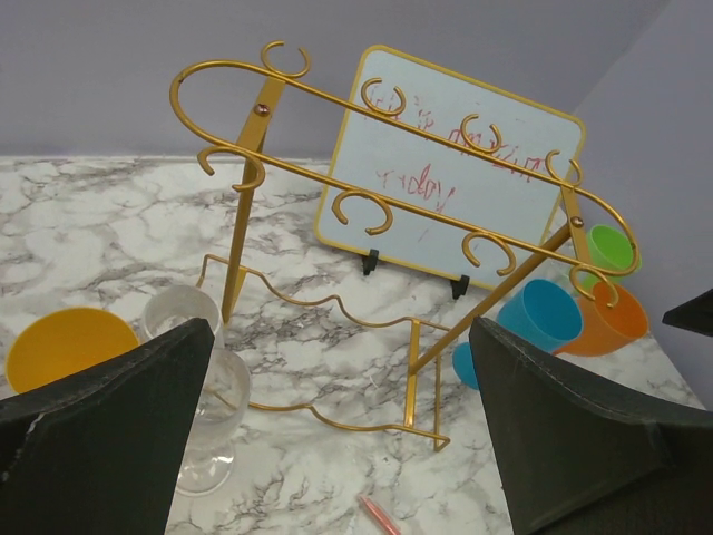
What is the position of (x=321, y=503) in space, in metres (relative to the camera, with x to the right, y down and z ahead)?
(-0.041, 0.242, 0.456)

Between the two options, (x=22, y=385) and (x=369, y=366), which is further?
(x=369, y=366)

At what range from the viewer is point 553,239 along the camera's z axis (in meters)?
0.325

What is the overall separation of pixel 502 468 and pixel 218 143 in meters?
0.213

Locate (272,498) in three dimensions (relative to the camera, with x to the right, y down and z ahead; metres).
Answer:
(-0.090, 0.231, 0.444)

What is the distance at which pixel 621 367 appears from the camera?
718 millimetres

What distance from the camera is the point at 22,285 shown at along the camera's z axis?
48.6 cm

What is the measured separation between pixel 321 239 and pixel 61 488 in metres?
0.568

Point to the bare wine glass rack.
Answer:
(246, 212)

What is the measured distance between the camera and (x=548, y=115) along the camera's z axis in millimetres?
627

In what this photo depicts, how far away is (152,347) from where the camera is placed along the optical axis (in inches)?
4.48

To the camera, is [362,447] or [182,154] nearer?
[362,447]

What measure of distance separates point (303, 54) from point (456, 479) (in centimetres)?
47.9

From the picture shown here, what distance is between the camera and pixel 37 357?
0.318 meters

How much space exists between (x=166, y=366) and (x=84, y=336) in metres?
0.281

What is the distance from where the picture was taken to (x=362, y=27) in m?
0.602

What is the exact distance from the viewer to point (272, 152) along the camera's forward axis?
29.25 inches

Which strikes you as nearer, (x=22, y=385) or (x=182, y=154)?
(x=22, y=385)
